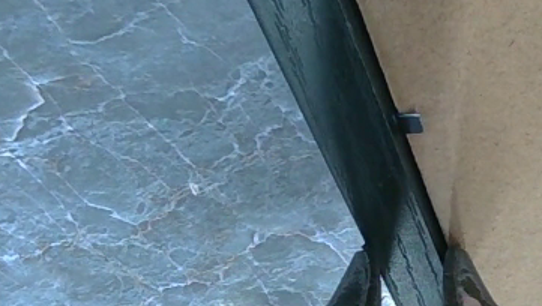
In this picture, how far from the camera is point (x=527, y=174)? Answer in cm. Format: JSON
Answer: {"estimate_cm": 13.2}
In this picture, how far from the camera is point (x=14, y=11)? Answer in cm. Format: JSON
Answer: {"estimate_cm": 14.1}
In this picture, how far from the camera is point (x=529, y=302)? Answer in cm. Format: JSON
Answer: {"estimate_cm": 15.6}
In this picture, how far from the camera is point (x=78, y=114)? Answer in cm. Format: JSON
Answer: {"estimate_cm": 15.4}
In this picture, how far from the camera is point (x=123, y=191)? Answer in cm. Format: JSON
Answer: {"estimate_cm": 16.6}
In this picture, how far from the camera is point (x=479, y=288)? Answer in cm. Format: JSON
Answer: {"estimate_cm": 11.0}
